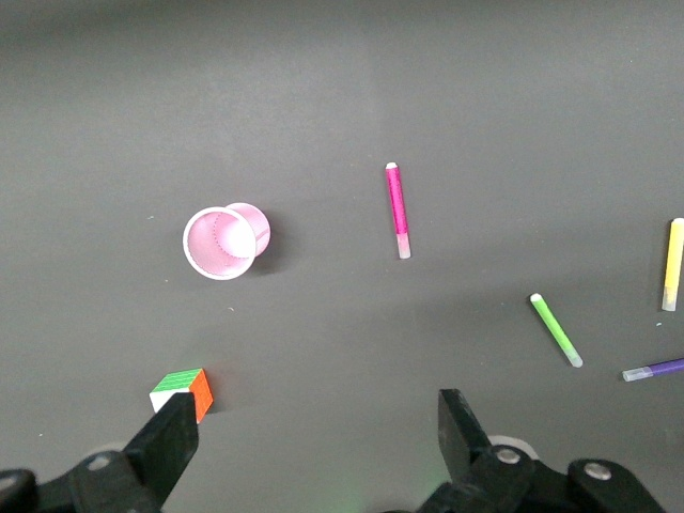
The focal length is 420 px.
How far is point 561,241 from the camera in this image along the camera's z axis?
0.58 meters

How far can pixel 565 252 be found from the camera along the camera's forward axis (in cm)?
58.0

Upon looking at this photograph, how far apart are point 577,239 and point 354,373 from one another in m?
0.38

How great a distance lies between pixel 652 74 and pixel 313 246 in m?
0.49

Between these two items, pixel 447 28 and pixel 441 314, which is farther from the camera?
pixel 441 314

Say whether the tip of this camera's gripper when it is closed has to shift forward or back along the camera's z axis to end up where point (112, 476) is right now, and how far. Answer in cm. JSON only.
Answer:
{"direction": "back", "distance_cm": 6.4}

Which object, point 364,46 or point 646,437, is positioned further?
point 646,437

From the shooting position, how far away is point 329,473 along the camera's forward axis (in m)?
0.69

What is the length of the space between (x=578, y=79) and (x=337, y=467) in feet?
2.20

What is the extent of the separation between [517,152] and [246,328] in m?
0.46

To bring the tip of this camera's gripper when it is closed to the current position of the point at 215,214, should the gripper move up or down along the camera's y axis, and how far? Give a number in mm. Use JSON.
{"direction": "up", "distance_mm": 125}

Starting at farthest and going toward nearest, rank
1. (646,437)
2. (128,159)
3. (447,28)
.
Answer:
(646,437) > (128,159) > (447,28)

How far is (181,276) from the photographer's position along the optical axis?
0.61 meters

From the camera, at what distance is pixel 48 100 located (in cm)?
56.2

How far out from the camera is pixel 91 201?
23.37 inches

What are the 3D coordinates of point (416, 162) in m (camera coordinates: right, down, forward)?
(0.096, -0.133, 0.560)

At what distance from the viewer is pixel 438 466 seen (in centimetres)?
67.1

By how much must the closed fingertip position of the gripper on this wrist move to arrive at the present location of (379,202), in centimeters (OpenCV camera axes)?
(5.8, -14.3, 41.1)

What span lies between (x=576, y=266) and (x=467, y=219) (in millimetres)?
171

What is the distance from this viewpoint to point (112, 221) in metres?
0.60

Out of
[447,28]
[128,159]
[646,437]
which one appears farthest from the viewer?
[646,437]

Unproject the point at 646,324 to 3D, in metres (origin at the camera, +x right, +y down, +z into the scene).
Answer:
(0.439, 0.092, 0.599)

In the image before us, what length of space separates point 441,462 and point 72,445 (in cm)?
61.9

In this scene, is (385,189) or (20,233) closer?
(385,189)

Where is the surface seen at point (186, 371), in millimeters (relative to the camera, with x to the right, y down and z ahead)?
(-250, 174, 650)

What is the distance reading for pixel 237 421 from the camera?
669 millimetres

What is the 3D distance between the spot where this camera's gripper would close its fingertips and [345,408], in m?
0.52
